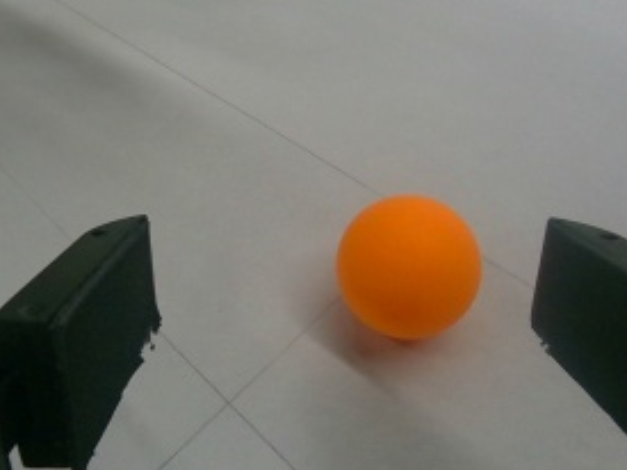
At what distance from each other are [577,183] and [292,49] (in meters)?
0.151

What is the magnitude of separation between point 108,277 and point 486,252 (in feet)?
0.438

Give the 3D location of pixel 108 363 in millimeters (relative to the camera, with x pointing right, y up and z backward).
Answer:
(-31, -19, -74)

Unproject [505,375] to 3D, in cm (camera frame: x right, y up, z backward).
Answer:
(5.5, -4.0, -14.4)

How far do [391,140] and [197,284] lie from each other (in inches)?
4.04

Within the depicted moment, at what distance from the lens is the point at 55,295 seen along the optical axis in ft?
0.213

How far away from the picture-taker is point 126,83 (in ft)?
0.773

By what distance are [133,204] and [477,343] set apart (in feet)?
0.425

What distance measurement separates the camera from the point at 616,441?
13.3 centimetres

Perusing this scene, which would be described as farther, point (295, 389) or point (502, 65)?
point (502, 65)

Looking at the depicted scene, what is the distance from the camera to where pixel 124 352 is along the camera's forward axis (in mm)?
80

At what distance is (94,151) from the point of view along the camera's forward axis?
203 mm

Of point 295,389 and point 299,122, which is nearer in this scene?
point 295,389

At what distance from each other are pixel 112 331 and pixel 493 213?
0.147m

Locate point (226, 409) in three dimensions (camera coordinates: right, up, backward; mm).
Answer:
(-24, -48, -136)

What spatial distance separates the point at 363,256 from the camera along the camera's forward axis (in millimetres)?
132

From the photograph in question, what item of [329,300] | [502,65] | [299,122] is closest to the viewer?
[329,300]

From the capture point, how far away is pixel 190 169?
197mm

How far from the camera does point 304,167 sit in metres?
0.199

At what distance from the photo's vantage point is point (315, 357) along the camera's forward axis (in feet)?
0.481

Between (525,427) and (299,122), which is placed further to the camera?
(299,122)

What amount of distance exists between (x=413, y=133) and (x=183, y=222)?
10.4cm

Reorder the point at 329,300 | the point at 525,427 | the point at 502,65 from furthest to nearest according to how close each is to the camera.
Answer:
1. the point at 502,65
2. the point at 329,300
3. the point at 525,427
